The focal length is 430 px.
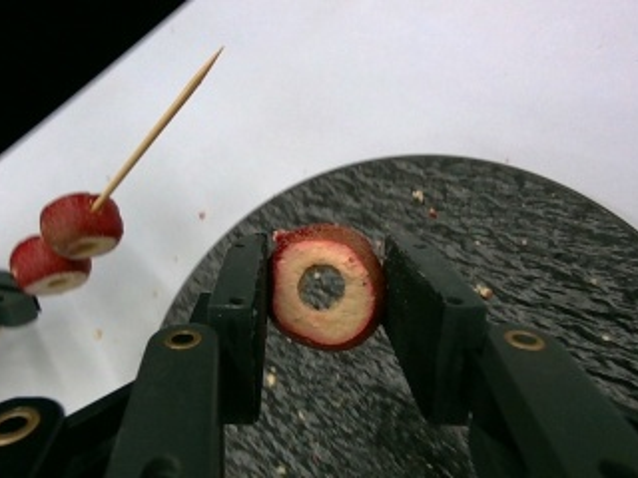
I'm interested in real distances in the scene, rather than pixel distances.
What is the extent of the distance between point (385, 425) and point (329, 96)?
0.678ft

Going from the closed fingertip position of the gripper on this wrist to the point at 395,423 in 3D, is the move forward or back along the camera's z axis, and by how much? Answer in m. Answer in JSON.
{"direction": "forward", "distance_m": 0.049}

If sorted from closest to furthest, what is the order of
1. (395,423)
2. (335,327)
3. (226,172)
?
(335,327), (395,423), (226,172)

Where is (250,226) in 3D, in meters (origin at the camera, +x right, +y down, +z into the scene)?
(-0.035, -0.007, 0.219)

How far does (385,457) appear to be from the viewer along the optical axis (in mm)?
157

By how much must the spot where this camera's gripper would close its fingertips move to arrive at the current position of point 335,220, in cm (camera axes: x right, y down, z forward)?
(0.7, -1.6, 9.8)

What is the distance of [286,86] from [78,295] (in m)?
0.20

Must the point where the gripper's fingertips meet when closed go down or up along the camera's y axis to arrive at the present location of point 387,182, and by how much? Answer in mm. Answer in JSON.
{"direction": "up", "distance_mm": 33}

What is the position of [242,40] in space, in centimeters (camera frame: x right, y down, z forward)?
(-6.6, -17.0, 36.6)

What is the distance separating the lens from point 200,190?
279 millimetres

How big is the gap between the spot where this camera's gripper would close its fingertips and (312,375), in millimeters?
85

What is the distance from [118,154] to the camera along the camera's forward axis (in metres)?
0.34

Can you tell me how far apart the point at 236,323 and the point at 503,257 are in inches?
5.47

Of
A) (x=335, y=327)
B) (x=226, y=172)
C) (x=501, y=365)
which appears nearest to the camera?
(x=501, y=365)

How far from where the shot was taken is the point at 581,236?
0.17m

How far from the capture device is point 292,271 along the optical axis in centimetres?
8.5

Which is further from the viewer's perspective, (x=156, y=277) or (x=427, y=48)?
(x=427, y=48)

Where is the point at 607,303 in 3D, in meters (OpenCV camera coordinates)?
(0.099, 0.022, 0.155)

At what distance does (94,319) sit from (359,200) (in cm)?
17.1

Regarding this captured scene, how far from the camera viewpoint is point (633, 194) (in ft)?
0.62

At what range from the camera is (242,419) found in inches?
2.88

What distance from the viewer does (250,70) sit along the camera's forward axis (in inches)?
13.31

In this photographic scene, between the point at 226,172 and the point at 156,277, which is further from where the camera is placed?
the point at 226,172

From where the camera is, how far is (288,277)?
86 mm

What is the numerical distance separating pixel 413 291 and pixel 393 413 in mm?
99

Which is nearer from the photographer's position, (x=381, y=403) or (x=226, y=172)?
(x=381, y=403)

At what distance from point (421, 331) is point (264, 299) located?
0.03 meters
